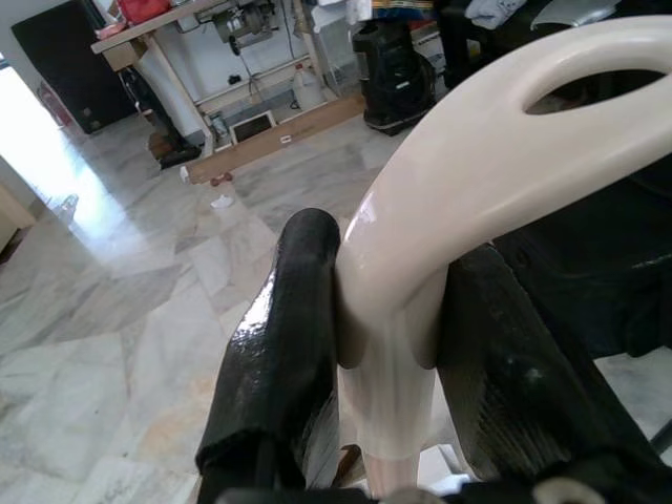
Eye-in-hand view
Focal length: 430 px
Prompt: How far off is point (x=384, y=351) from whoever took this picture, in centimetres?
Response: 7.5 centimetres

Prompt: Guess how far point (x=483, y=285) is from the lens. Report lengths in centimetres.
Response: 6.8 centimetres

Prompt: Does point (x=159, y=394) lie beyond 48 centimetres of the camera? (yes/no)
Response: Yes

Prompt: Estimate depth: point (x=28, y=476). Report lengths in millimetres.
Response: 1068 millimetres

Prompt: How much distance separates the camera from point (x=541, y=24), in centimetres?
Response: 95.1 centimetres

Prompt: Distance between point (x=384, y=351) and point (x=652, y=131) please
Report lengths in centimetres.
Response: 5.7 centimetres

